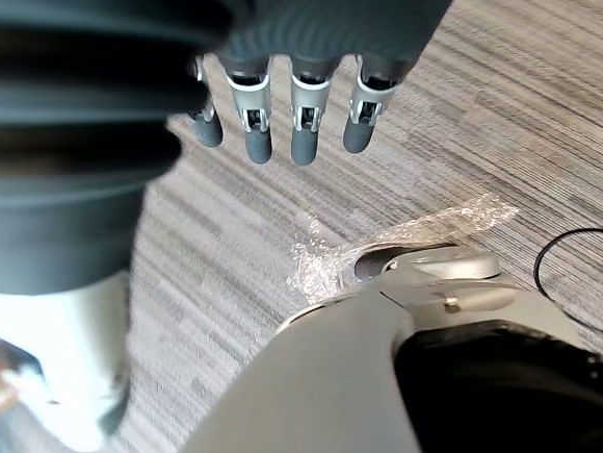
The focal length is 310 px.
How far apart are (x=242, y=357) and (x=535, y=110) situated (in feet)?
2.298

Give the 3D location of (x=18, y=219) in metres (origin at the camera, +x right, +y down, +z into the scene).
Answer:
(-0.065, -0.002, 0.069)

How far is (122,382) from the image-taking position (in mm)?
121

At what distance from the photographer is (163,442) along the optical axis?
0.681 meters

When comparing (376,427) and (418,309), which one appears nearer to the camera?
(376,427)

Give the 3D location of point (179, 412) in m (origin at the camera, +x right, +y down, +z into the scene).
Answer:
(-0.274, 0.417, 0.677)

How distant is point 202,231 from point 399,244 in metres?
0.400

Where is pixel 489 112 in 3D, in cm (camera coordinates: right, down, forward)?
(31.7, -19.1, 55.4)

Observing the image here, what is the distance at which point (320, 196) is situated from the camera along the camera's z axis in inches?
23.95

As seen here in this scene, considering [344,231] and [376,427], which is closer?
[376,427]

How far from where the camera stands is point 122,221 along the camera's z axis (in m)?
0.086

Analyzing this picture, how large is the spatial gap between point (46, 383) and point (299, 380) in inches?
3.51

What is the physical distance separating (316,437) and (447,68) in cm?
64.2

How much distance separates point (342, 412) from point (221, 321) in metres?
0.617

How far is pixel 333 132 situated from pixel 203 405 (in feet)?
2.095

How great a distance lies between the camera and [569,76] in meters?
0.531

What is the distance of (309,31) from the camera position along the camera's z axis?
0.067 metres

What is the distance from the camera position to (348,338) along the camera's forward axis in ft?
0.418

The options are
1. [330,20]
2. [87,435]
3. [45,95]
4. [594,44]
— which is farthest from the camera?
[594,44]

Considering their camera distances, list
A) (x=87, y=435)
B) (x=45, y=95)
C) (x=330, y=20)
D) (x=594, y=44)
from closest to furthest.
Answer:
(x=45, y=95) < (x=330, y=20) < (x=87, y=435) < (x=594, y=44)

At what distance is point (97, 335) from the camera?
0.333 ft

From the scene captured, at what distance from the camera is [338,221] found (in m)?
0.603

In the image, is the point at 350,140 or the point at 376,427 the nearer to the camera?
the point at 376,427
